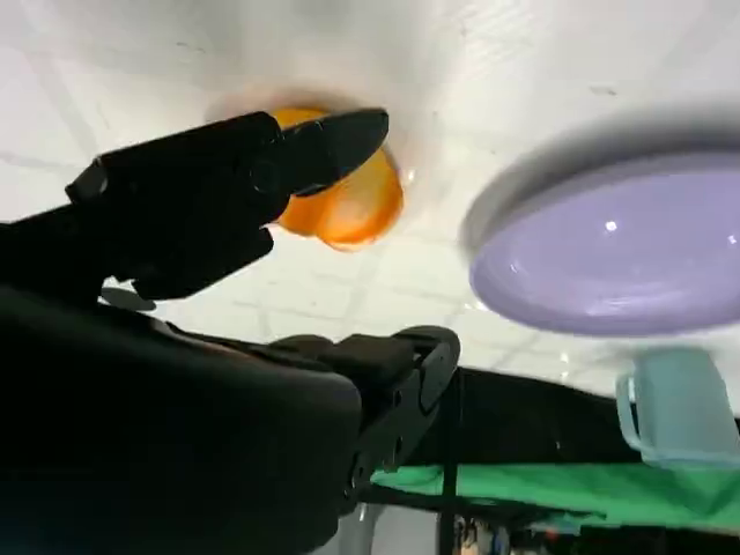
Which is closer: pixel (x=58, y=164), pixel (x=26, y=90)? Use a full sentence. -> In the comparison between pixel (x=58, y=164) and pixel (x=26, y=90), the closer to the camera is pixel (x=26, y=90).
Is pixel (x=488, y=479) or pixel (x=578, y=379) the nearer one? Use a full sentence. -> In the depth comparison of pixel (x=488, y=479) and pixel (x=578, y=379), the closer one is pixel (x=578, y=379).
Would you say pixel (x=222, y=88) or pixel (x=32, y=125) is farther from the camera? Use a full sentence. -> Of pixel (x=222, y=88) and pixel (x=32, y=125), the more remote from the camera is pixel (x=32, y=125).
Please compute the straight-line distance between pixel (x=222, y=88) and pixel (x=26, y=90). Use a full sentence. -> As the crow flies, pixel (x=222, y=88) to pixel (x=26, y=90) is 10.2 cm.
